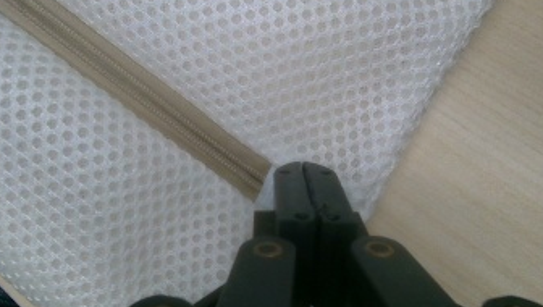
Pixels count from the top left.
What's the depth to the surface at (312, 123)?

~9.7 centimetres

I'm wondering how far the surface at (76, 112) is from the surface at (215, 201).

~4.8 centimetres

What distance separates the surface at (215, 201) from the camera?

~9.9 centimetres

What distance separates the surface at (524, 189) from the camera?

~10.3 centimetres

